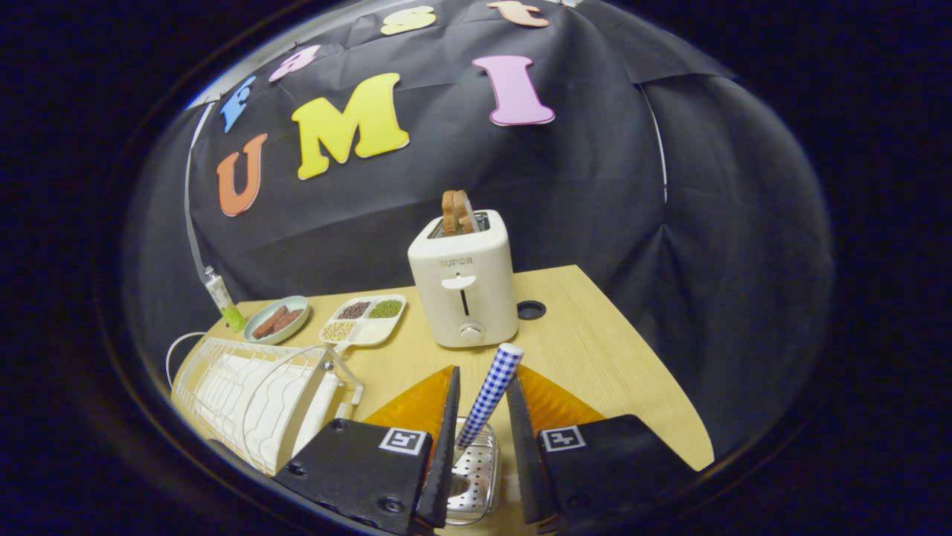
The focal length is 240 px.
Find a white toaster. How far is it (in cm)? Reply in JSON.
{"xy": [461, 265], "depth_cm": 24.2}
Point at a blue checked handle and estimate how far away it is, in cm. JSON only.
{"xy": [507, 358], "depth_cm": 10.8}
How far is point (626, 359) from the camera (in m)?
0.24
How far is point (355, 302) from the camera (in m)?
0.46
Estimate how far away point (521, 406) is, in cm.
9.5
